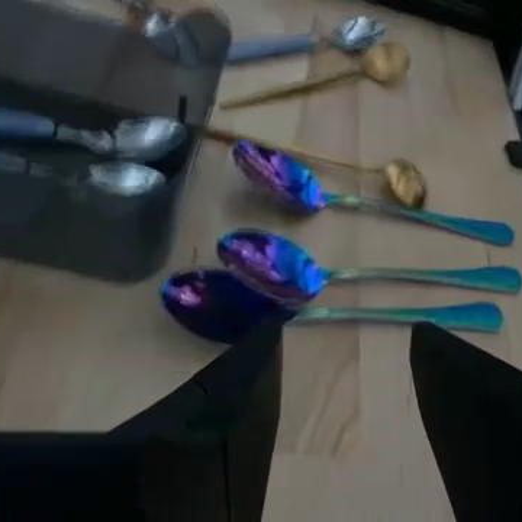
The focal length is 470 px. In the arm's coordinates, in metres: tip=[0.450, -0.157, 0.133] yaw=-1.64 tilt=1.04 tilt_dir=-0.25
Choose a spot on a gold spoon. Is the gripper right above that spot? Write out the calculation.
Gold spoon: at (386, 58)
Going straight down, the gripper lands at: (251, 478)
Gap right in the image ≈ 0.081 m
Gap up in the image ≈ 0.321 m
Image right, in the arm's axes = (cos(yaw), sin(yaw)) = (cos(-1.64), sin(-1.64)) = (-0.069, -0.998)
Image up, in the arm's axes = (-sin(yaw), cos(yaw)) = (0.998, -0.069)
Move = gap right × image right + gap up × image up = 0.081 × (-0.069, -0.998) + 0.321 × (0.998, -0.069) = (0.315, -0.103) m
Target = tip + move = (0.450, -0.157) + (0.315, -0.103) = (0.765, -0.260) m
Length of the move = √(0.315² + (-0.103)²) = 0.331 m
Lined up (within 0.02 m)? 0.331 ≥ 0.02, so no
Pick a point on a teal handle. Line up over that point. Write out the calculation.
Teal handle: at (489, 231)
Going straight down, the gripper lands at: (251, 478)
Gap right in the image ≈ 0.154 m
Gap up in the image ≈ 0.169 m
Image right, in the arm's axes = (cos(yaw), sin(yaw)) = (cos(-1.64), sin(-1.64)) = (-0.069, -0.998)
Image up, in the arm's axes = (-sin(yaw), cos(yaw)) = (0.998, -0.069)
Move = gap right × image right + gap up × image up = 0.154 × (-0.069, -0.998) + 0.169 × (0.998, -0.069) = (0.158, -0.165) m
Target = tip + move = (0.450, -0.157) + (0.158, -0.165) = (0.608, -0.322) m
Length of the move = √(0.158² + (-0.165)²) = 0.228 m
Already lined up (within 0.02 m)? 0.228 ≥ 0.02, so no
